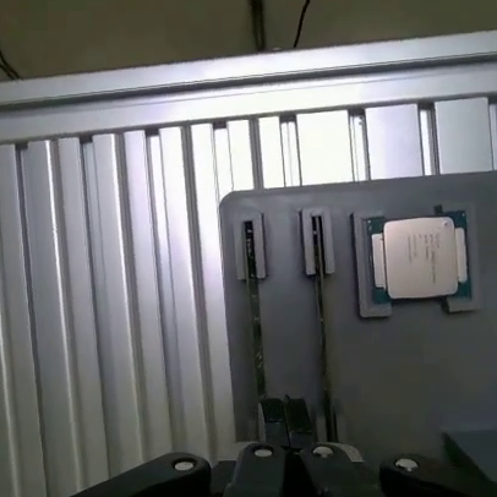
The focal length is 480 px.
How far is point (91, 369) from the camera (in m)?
0.285
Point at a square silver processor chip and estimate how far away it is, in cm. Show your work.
Position in the image: (421, 258)
Edge pixels: (418, 218), (423, 297)
Size in the image = sqrt((423 - 418)^2 + (297 - 218)^2) = 79 px
Physical size ≈ 4.2 cm
Distance = focal length * physical size / size in the image = 480 * 4.2 / 79 = 25.5 cm
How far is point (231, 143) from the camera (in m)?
0.279
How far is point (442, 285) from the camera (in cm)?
25.4
